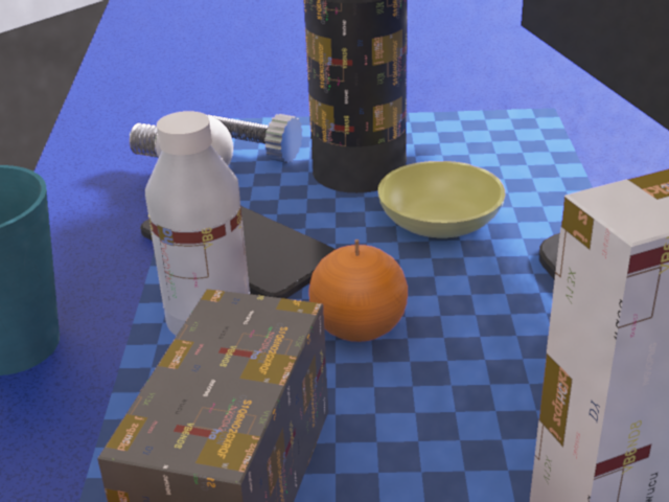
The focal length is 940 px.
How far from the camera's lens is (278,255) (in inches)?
25.23

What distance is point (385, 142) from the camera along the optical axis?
71.0cm

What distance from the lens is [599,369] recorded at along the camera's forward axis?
13.38 inches

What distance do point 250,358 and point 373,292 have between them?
4.63 inches

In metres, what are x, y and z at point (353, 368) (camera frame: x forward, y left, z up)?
(0.551, -0.011, -0.069)

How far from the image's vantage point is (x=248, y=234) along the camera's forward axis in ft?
2.18

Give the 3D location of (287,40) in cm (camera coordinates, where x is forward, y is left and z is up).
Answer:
(101.9, 5.1, 23.0)

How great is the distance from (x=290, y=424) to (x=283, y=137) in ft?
1.17

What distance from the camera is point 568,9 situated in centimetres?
69.7

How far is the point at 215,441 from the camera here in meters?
0.40

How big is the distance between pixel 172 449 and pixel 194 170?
0.604ft

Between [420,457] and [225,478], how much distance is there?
0.14 m

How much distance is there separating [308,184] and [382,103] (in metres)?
0.09

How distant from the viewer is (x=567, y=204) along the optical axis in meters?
0.33

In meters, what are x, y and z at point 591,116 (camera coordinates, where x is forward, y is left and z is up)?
(0.829, -0.226, 0.118)

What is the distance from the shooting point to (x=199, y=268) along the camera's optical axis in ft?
1.79

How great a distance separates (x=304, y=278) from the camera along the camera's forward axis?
24.34 inches
